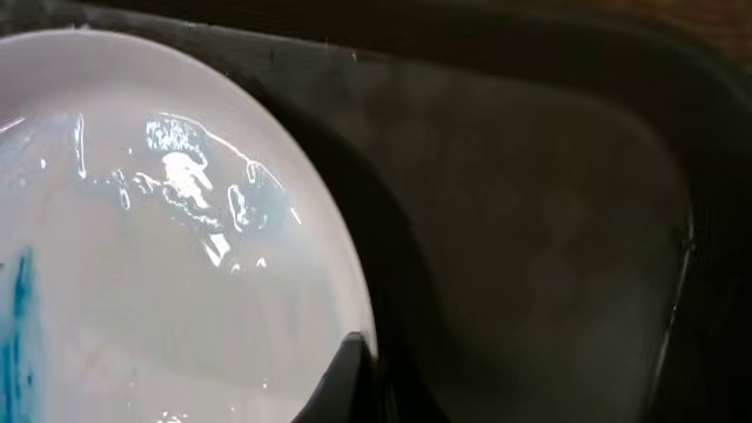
Looking down the gripper's axis, how far ahead of the tips is the tray at column 530, row 212?
About 20 mm.
The tray at column 530, row 212, left of the hand or right of it?
Right.
From what the wrist cam shows, up or down to be dead-on the tray at column 530, row 212?
Up.
